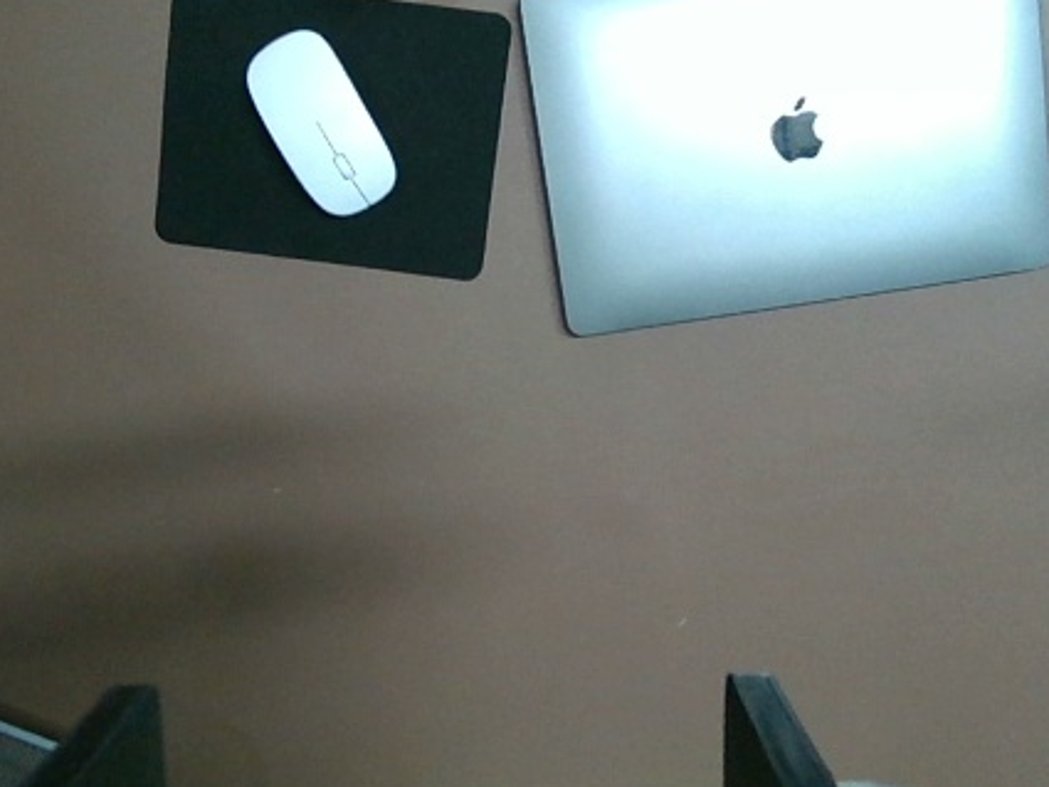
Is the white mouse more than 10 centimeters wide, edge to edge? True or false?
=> False
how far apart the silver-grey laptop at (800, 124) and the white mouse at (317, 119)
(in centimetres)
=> Roughly 29.0 centimeters
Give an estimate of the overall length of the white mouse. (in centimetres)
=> Roughly 11.2 centimeters
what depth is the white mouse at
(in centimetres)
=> Roughly 56.8 centimeters
